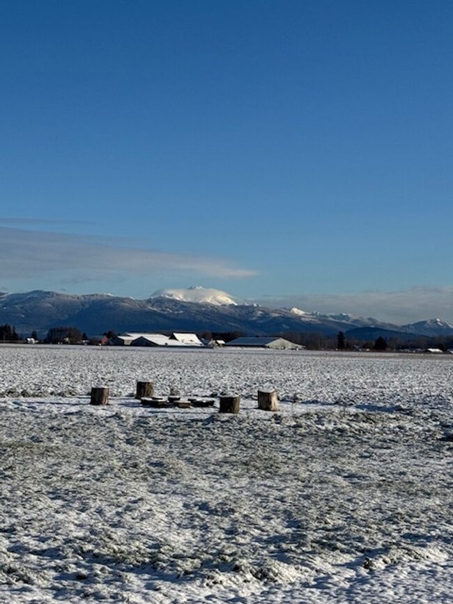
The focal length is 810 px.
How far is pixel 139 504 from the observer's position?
11.3 meters

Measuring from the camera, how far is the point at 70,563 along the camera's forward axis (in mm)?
8523

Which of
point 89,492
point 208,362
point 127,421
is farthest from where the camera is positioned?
point 208,362

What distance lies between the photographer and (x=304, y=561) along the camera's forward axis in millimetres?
8812

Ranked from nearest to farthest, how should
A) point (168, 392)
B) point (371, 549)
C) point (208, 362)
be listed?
point (371, 549) < point (168, 392) < point (208, 362)

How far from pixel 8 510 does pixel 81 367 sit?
41.3 metres

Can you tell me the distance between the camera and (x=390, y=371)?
56.7 meters

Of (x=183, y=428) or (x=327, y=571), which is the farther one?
(x=183, y=428)

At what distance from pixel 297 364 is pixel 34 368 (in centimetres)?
2574

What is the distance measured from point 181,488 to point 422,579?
4.98 metres

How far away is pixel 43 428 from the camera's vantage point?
63.3 feet

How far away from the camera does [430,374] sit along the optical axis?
178 feet

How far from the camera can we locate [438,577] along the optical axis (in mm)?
8445

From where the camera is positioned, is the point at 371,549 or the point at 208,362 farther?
the point at 208,362

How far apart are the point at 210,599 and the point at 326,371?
46468mm

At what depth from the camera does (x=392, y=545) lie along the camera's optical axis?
31.2 feet

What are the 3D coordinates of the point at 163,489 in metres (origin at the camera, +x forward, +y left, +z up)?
(12.46, 0.97, -2.89)

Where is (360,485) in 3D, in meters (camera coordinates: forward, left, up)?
(13.20, -2.19, -3.00)

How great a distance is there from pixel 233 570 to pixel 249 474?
18.3 ft

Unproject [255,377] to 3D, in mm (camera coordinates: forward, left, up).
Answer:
(44656, -1600, -4165)

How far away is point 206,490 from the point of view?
1241 centimetres

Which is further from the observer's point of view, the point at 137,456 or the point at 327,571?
the point at 137,456

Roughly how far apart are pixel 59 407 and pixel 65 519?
1424 centimetres
